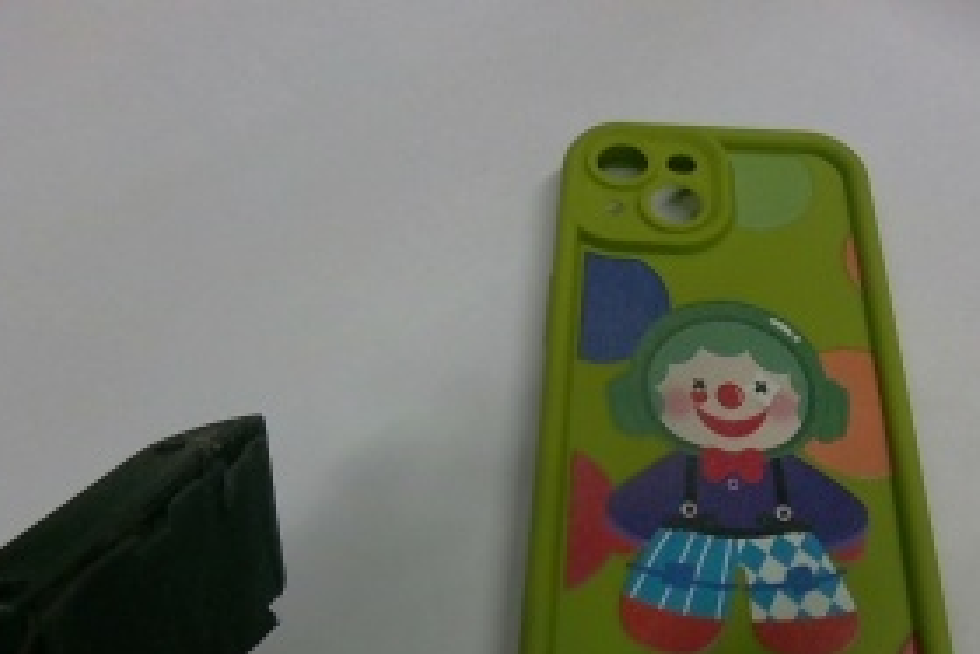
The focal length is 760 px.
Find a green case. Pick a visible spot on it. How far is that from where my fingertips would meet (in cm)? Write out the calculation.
Where the fingertips would meet: pixel (645, 470), depth ~ 11.4 cm
Green case: pixel (736, 648), depth ~ 13.3 cm
Forward = object depth - fingertip depth = 13.3 - 11.4 = 1.9 cm
Right of the fingertips ~ 1.8 cm
Down from the fingertips ~ 3.3 cm
Distance = sqrt(forward**2 + right**2 + down**2) = sqrt(1.9**2 + 1.8**2 + 3.3**2) = 4.2 cm
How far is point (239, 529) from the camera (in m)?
0.081
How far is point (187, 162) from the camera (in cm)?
20.2
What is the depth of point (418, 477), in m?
0.159
